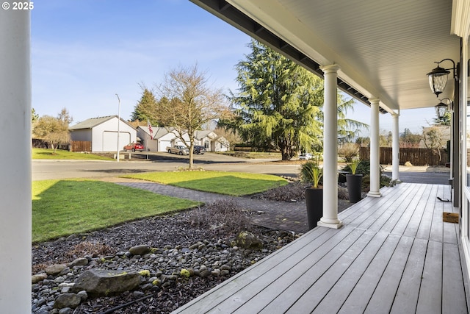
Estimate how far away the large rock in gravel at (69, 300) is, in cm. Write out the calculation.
Opposite edges: (54, 301), (81, 299)
True span ≈ 22.3 cm
Span in pixels = √((81 − 54)² + (301 − 299)²) = 27 px
Focal length ≈ 270 px
Depth = focal length × true span ÷ span in pixels = 270 × 22.3 ÷ 27 = 223.0 cm
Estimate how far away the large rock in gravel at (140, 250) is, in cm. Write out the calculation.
Opposite edges: (128, 251), (150, 248)
True span ≈ 27.6 cm
Span in pixels = √((150 − 128)² + (251 − 248)²) = 22 px
Depth = focal length × true span ÷ span in pixels = 270 × 27.6 ÷ 22 = 338.7 cm
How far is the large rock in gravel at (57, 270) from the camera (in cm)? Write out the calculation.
Opposite edges: (46, 272), (66, 265)
True span ≈ 23.8 cm
Span in pixels = √((66 − 46)² + (272 − 265)²) = 21 px
Depth = focal length × true span ÷ span in pixels = 270 × 23.8 ÷ 21 = 306.0 cm
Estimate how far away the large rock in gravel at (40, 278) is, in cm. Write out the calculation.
Opposite edges: (31, 279), (47, 276)
True span ≈ 16.2 cm
Span in pixels = √((47 − 31)² + (279 − 276)²) = 16 px
Depth = focal length × true span ÷ span in pixels = 270 × 16.2 ÷ 16 = 273.4 cm
